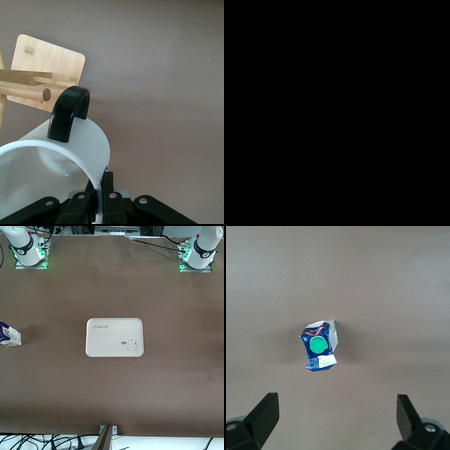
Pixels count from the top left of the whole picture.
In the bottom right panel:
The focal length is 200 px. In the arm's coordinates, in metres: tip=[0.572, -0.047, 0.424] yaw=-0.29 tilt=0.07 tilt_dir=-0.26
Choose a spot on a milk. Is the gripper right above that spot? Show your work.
Milk: at (319, 345)
Going straight down, the gripper lands at: (338, 330)
Gap right in the picture ~ -0.035 m
Gap up in the picture ~ -0.002 m
Picture right, in the arm's axes = (cos(yaw), sin(yaw)) = (cos(-0.29), sin(-0.29)) = (0.958, -0.286)
Picture up, in the arm's axes = (-sin(yaw), cos(yaw)) = (0.286, 0.958)
Move = gap right * picture right + gap up * picture up = -0.035 * (0.958, -0.286) + (-0.002) * (0.286, 0.958) = (-0.034, 0.008) m
Goal = tip + move = (0.572, -0.047) + (-0.034, 0.008) = (0.538, -0.039) m
Distance to move = sqrt((-0.034)**2 + 0.008**2) = 0.035 m
Lined up (within 0.02 m)? 0.035 >= 0.02, so no
